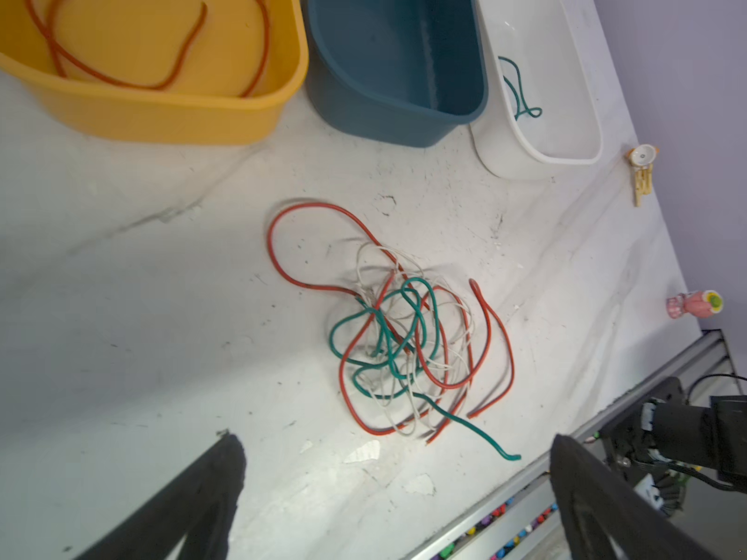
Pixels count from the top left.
In the tool frame, the yellow tub at (x=124, y=36) is offset from the fingertips by 0.19 m left, 0.13 m up and 0.21 m forward.
The lateral correction needed for the white tub at (x=526, y=148) is to the right.
In the wrist camera image, pointing straight at the white tub at (x=526, y=148) requires the gripper to move up.
